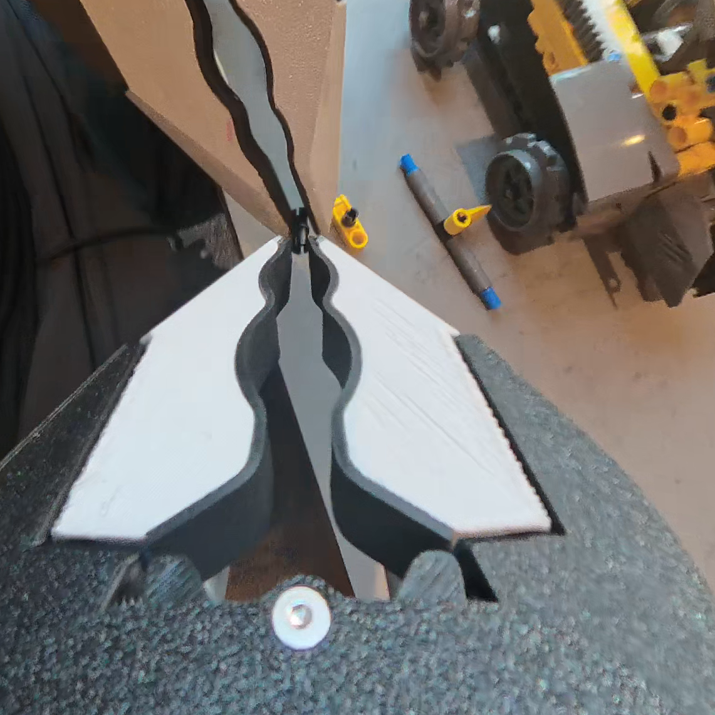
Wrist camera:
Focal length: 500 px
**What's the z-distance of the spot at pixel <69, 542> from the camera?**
Approximately 0.063 meters.

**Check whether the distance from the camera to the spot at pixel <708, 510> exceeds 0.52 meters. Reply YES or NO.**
NO.

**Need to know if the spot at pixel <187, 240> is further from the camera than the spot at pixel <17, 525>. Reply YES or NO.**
YES.

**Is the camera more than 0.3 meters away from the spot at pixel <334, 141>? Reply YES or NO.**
NO.

